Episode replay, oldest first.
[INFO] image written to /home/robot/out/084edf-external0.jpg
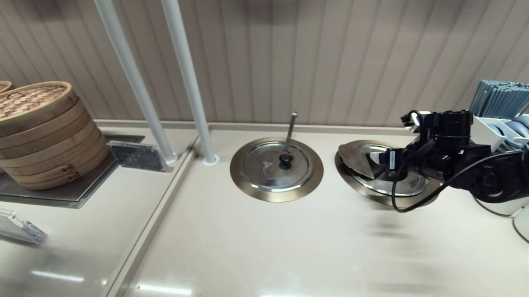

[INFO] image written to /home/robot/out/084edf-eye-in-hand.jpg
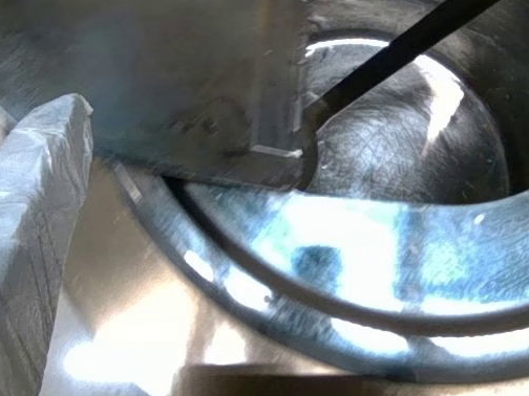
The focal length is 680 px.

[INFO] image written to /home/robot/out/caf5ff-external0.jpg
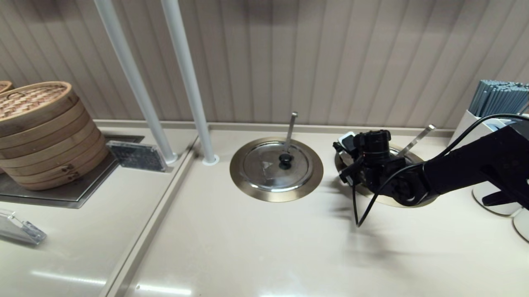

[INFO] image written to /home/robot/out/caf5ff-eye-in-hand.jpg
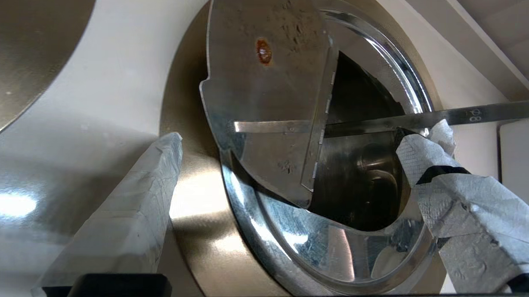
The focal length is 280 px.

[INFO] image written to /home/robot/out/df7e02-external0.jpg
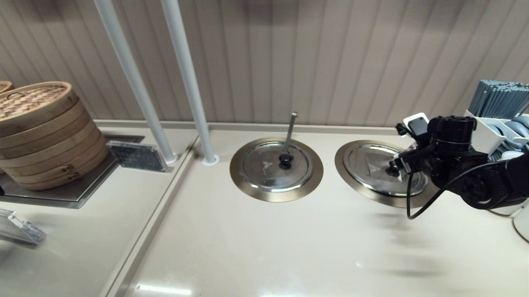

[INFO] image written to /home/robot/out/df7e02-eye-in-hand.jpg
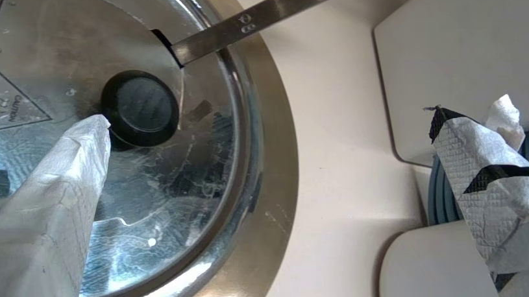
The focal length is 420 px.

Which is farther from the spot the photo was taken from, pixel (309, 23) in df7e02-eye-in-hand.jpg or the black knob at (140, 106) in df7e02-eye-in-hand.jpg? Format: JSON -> {"answer": "pixel (309, 23) in df7e02-eye-in-hand.jpg"}
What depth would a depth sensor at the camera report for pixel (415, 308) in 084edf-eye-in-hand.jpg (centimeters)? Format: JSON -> {"answer_cm": 21.7}
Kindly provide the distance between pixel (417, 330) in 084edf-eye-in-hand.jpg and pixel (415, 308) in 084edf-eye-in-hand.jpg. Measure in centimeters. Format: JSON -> {"answer_cm": 0.7}
